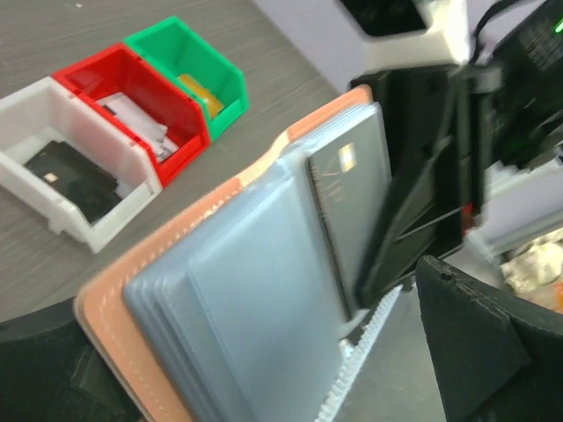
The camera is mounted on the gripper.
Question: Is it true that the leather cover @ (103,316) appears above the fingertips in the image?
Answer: No.

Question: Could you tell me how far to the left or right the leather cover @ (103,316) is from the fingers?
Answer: Estimate: 4.4 cm to the left.

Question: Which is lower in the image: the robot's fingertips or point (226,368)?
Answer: In the image, point (226,368) appears lower than the robot's fingertips.

